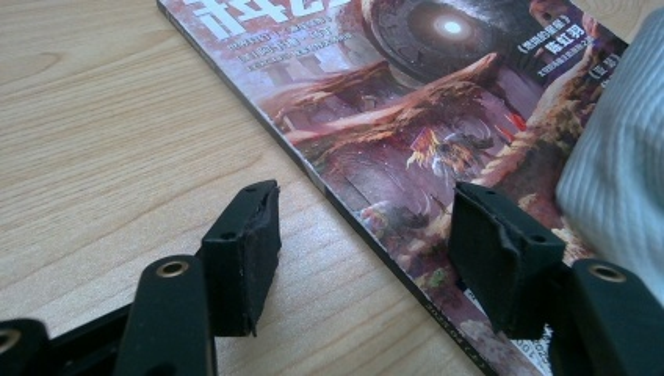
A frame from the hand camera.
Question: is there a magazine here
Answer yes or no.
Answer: yes

